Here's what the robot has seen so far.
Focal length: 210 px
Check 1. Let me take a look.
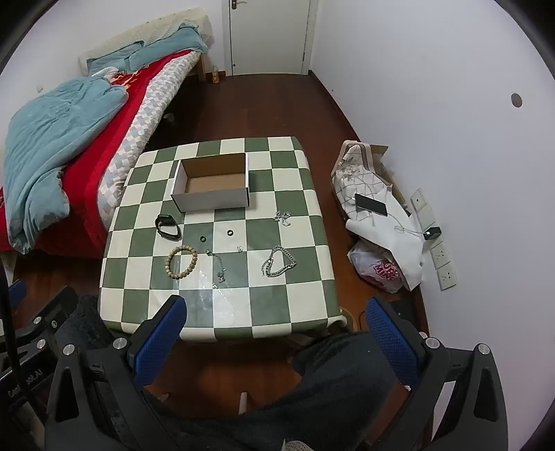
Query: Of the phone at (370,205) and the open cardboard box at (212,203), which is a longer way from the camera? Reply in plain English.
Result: The phone is further away.
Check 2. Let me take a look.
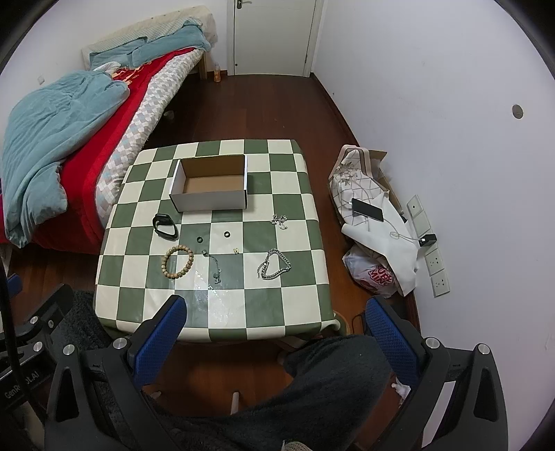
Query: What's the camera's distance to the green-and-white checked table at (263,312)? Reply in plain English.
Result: About 40.7 cm.
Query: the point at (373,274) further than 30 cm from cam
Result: yes
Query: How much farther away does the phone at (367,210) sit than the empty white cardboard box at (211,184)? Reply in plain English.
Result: Estimated 30.4 cm.
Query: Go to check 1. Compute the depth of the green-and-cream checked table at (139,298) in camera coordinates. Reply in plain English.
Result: Roughly 39.0 cm from the viewpoint.
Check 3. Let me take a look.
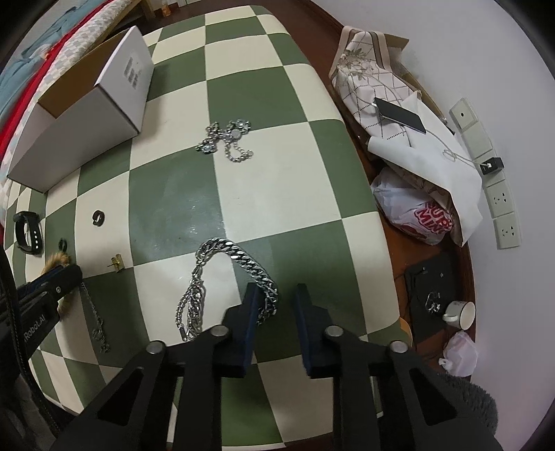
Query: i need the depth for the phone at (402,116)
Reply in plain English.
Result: 42.1 cm, roughly.
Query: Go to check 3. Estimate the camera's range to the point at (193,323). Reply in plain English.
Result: I'd say 12.4 cm.
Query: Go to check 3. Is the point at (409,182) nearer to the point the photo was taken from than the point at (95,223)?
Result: no
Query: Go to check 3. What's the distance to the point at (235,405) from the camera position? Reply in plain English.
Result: Roughly 11.5 cm from the viewpoint.
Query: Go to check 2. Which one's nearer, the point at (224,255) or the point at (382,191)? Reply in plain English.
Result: The point at (224,255), it seems.
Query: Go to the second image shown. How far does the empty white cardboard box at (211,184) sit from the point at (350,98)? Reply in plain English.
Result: 132.1 cm
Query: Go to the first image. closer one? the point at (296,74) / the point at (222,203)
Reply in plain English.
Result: The point at (222,203) is in front.
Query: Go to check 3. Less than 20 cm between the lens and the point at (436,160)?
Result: no
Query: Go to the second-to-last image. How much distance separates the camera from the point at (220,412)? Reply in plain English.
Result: Roughly 59.6 cm from the viewpoint.
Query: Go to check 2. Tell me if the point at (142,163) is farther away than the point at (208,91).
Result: no
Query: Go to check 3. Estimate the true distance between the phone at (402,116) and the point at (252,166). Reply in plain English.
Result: Best guess: 51.6 cm.
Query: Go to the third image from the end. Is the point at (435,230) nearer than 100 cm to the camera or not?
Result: yes
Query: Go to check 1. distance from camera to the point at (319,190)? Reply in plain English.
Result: Its depth is about 112.2 cm.
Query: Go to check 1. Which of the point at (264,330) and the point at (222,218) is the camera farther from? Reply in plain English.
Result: The point at (222,218) sits farther back.
